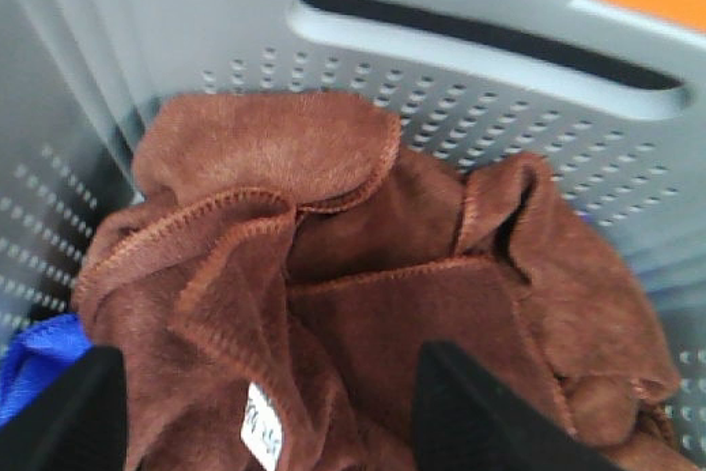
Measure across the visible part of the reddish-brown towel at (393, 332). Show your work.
Real span: about 20.0 cm
Endpoints: (87, 332), (661, 332)
Apparent span = 661 - 87 = 574 px
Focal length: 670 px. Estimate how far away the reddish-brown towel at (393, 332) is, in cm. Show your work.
Depth = focal length * real span / apparent span = 670 * 20.0 / 574 = 23.3 cm
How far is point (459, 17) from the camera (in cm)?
18.5
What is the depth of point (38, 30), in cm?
17.2
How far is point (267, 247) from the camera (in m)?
0.207
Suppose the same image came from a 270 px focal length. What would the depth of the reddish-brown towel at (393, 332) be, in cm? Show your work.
Depth = focal length * real span / apparent span = 270 * 20.0 / 574 = 9.4 cm
